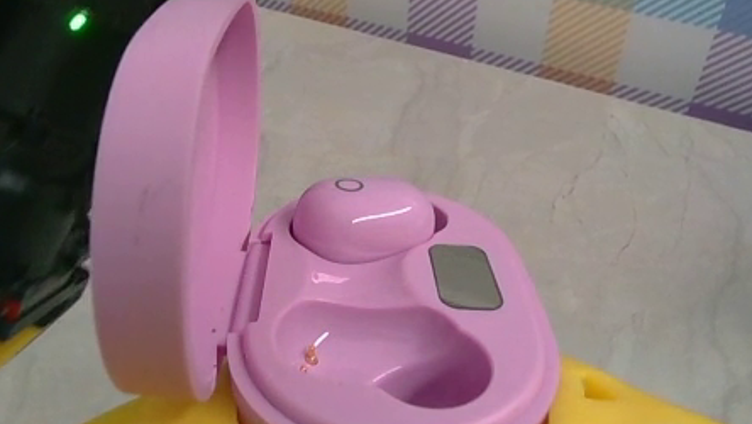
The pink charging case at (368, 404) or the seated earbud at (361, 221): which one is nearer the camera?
The nearer one is the pink charging case.
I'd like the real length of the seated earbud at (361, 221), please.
2.1cm, roughly.
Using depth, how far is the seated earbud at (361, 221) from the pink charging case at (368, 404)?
That's roughly 3.1cm.
